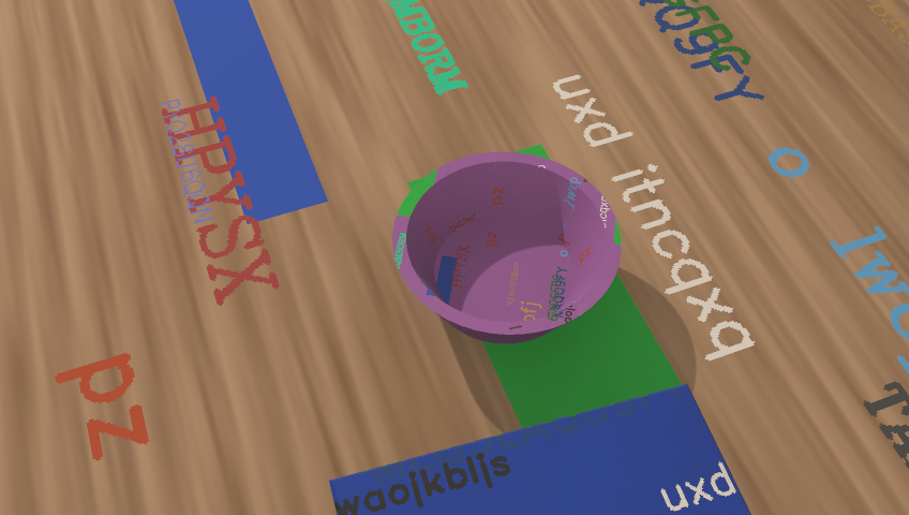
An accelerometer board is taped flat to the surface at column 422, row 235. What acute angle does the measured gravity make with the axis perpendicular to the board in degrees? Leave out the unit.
65

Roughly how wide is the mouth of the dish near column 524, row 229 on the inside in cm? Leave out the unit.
5.4

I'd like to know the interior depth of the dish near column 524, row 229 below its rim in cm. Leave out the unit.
1.6

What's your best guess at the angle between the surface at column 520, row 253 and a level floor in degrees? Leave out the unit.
0

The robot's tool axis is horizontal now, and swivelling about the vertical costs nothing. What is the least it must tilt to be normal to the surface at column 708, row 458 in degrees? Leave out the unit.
90

